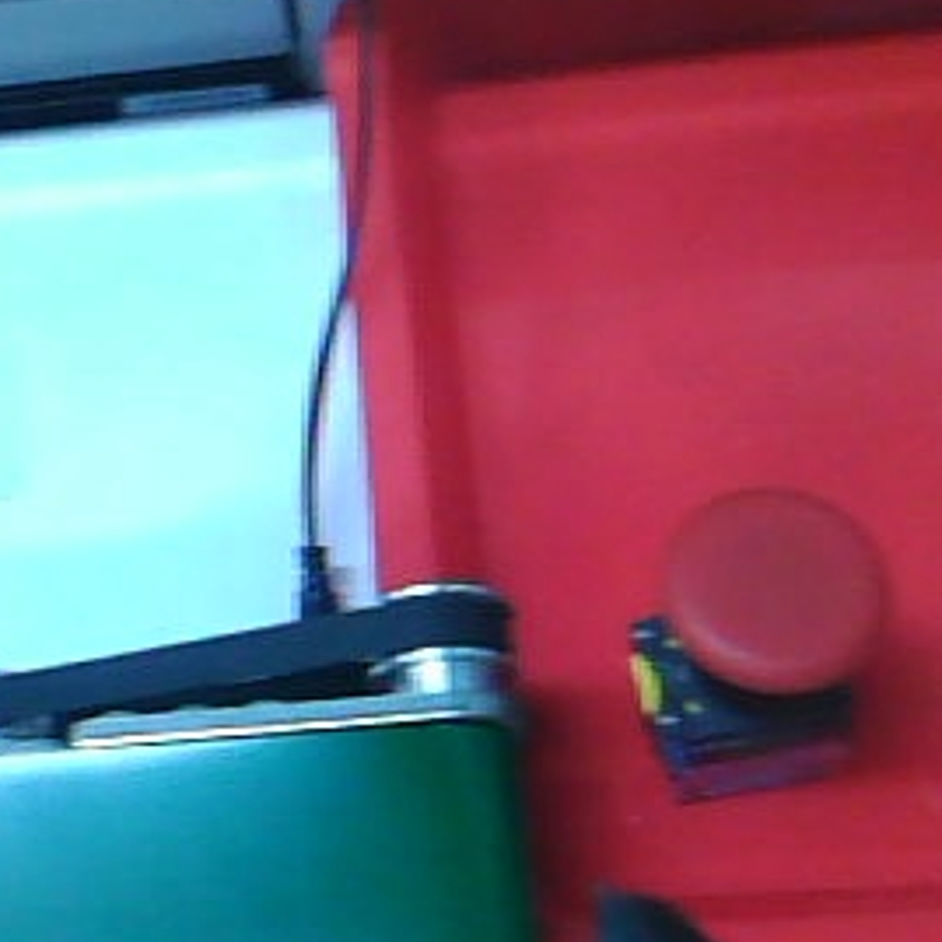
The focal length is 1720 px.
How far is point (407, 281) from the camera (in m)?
0.390
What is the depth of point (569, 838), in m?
0.360
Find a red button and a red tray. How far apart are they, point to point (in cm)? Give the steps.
Red button: at (775, 586), depth ≈ 29.9 cm
Red tray: at (698, 250), depth ≈ 41.5 cm
Difference across the image ≈ 8.2 cm
Depth difference = 41.5 − 29.9 = 11.6 cm
Straight-line distance = √(difference across the image² + depth difference²) = √(8.2² + 11.6²) = 14.2 cm
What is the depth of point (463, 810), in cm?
29.8
